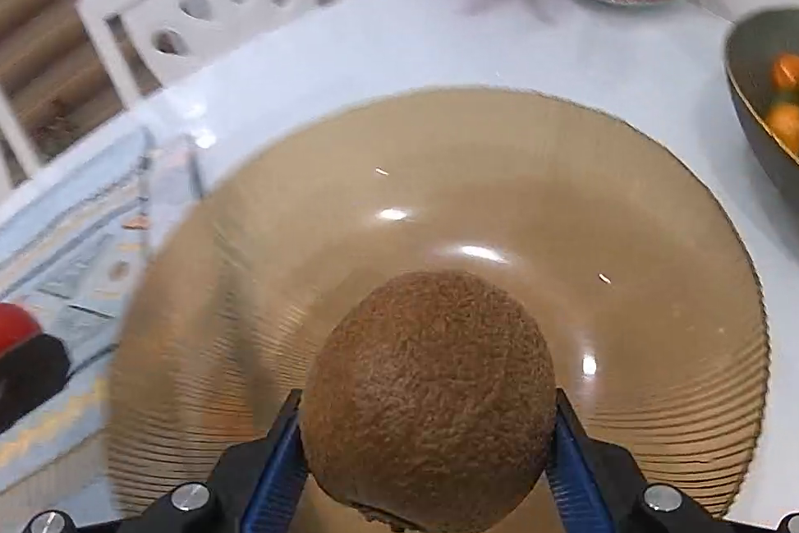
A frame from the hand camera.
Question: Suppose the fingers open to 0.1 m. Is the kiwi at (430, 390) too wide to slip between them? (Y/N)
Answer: N

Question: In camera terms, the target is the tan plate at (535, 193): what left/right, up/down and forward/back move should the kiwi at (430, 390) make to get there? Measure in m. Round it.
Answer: right by 0.06, up by 0.06 and forward by 0.17

